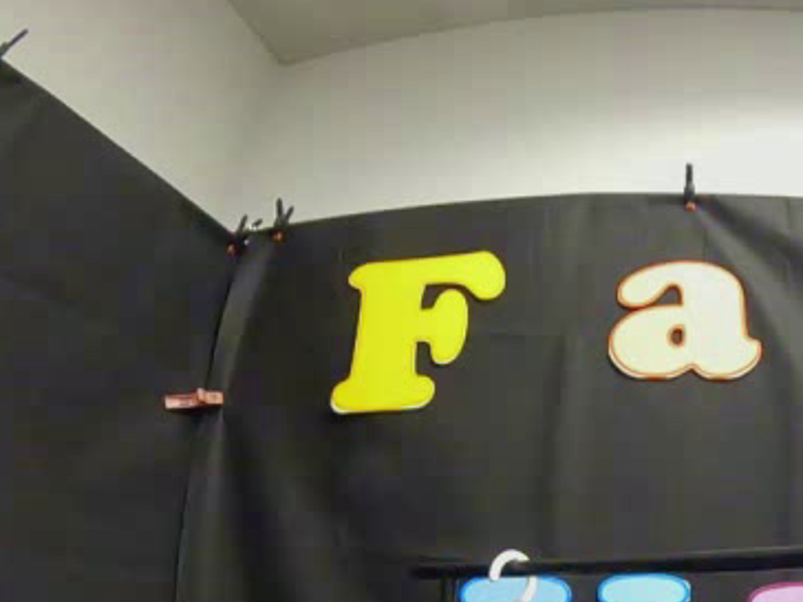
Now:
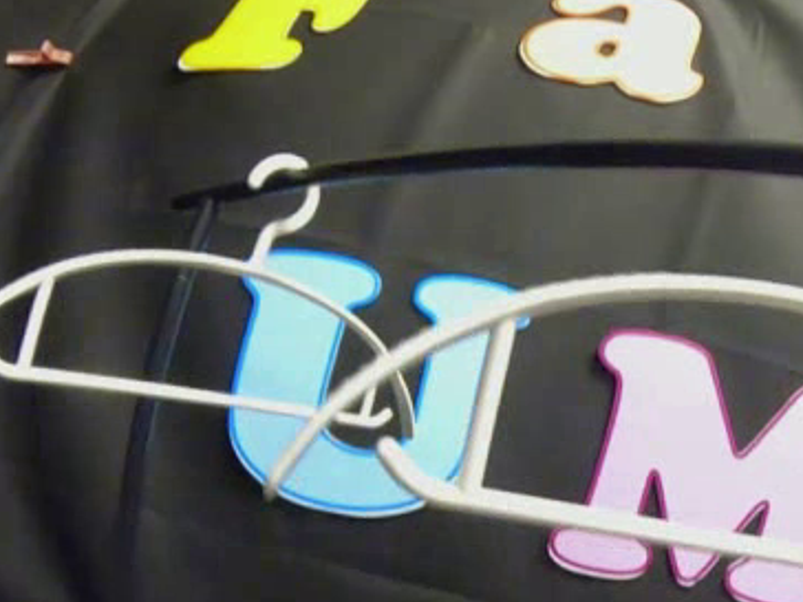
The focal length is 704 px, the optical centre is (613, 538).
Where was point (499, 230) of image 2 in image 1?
[648, 522]
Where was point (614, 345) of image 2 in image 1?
[758, 600]
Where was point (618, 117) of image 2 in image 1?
[705, 401]
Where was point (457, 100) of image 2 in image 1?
[578, 416]
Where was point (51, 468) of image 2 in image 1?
out of view
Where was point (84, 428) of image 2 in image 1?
out of view
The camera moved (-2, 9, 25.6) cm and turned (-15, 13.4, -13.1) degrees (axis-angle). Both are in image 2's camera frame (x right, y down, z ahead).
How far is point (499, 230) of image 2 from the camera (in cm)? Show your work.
In image 1: (648, 522)
Lens distortion: too large to triangulate
Depth by eye ≈ 71.8 cm
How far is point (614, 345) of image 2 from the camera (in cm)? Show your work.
In image 1: (758, 600)
Lens distortion: too large to triangulate
Depth by eye ≈ 74.3 cm
